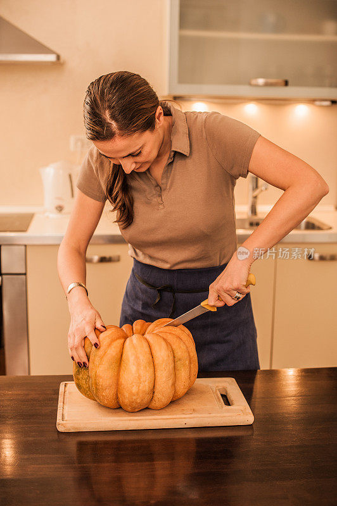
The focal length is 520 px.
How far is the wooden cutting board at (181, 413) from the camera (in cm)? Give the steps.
Edges: (57, 407), (247, 402)
True span ≈ 33.9 cm
Span in pixels = √((247 - 57)² + (407 - 402)²) = 190 px
Distance = focal length · true span / span in pixels = 520 · 33.9 / 190 = 92.8 cm
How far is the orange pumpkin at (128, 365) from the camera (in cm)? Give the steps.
Edges: (73, 365), (198, 365)
True span ≈ 21.7 cm
Span in pixels = 198 - 73 = 125 px
Distance = focal length · true span / span in pixels = 520 · 21.7 / 125 = 90.3 cm
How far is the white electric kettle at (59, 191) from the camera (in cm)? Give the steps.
Edges: (60, 161), (60, 214)
True span ≈ 25.5 cm
Span in pixels = 214 - 161 = 53 px
Distance = focal length · true span / span in pixels = 520 · 25.5 / 53 = 250.2 cm
